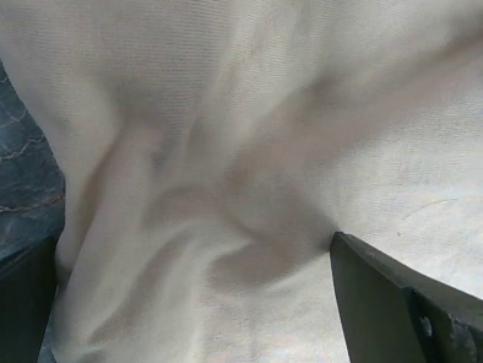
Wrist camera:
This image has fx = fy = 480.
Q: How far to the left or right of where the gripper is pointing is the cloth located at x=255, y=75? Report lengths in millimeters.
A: right 18
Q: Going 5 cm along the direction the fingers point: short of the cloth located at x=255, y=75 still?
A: no
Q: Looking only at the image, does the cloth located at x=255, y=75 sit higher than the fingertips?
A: yes
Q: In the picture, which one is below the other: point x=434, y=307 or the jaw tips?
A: point x=434, y=307
